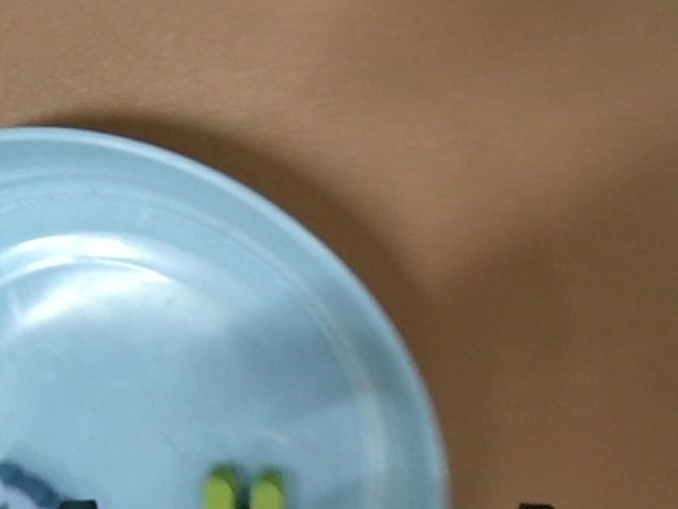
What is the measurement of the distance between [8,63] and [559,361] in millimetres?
172

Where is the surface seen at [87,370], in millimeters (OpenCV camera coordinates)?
(-74, 34, 210)

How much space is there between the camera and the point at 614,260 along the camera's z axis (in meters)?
0.187

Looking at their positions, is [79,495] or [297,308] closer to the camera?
[297,308]

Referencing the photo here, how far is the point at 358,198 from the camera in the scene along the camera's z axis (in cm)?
19.2

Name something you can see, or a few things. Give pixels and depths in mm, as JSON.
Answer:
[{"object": "pale blue letter", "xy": [10, 498], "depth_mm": 216}]

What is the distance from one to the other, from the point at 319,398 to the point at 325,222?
0.050m

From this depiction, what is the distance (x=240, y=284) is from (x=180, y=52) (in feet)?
0.208

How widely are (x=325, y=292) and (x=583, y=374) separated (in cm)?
7.7

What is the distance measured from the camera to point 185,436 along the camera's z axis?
8.30 inches

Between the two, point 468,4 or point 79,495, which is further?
point 79,495

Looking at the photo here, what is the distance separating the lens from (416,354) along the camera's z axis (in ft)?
0.657

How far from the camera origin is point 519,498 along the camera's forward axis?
0.680 ft

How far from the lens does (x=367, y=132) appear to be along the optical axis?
18.7 centimetres

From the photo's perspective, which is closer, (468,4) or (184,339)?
(468,4)

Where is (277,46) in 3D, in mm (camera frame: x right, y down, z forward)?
(-16, -53, 184)

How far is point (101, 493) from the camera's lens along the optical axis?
219mm

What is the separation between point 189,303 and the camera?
201mm
